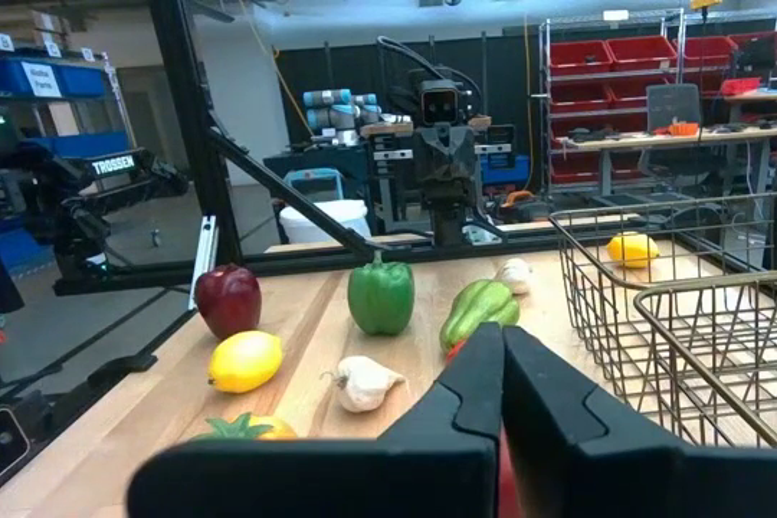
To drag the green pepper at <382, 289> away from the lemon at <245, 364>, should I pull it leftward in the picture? no
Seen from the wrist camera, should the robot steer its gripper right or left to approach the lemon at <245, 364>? left
